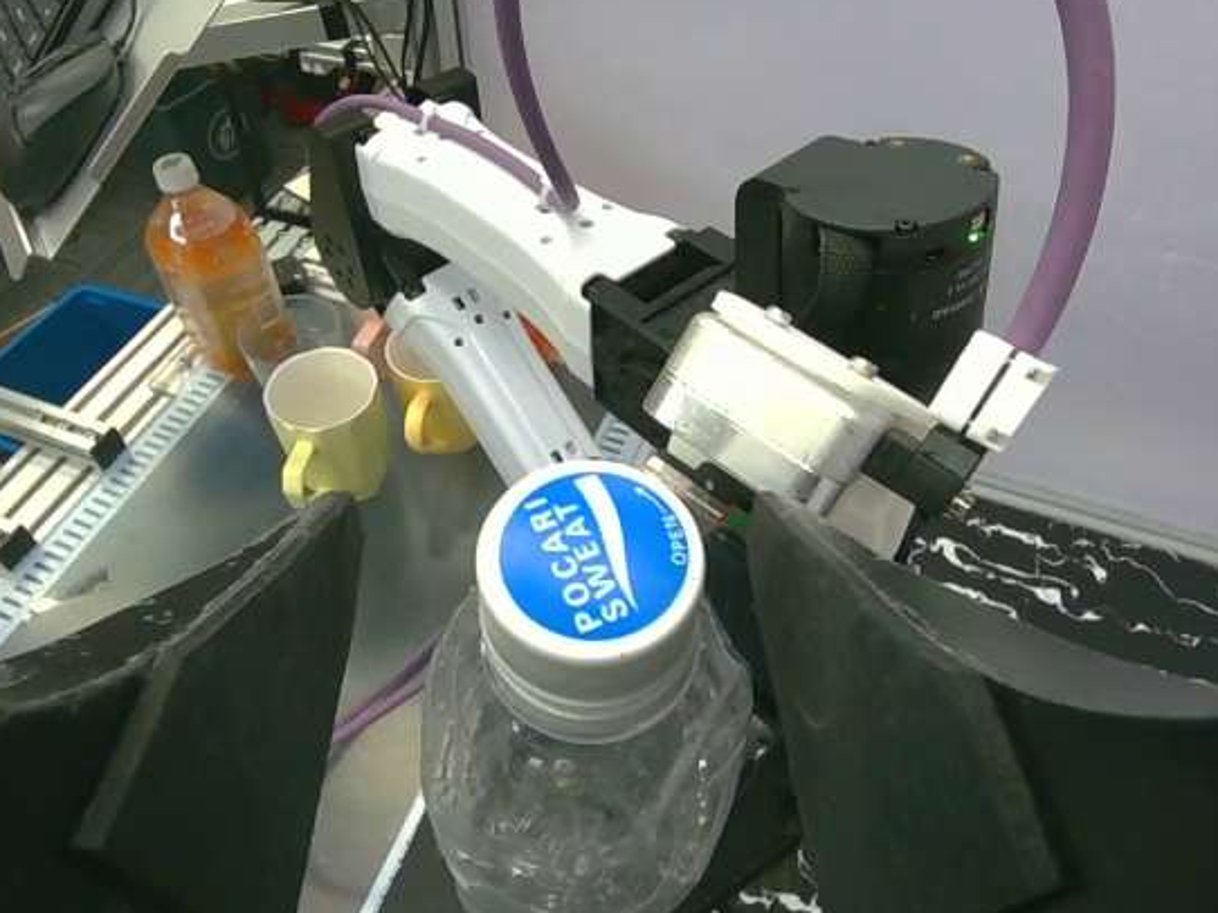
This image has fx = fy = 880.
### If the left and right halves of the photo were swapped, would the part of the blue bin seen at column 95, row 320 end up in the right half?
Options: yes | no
yes

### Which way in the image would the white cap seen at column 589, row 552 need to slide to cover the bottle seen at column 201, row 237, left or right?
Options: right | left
left

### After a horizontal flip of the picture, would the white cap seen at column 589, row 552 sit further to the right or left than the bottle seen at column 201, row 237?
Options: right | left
left

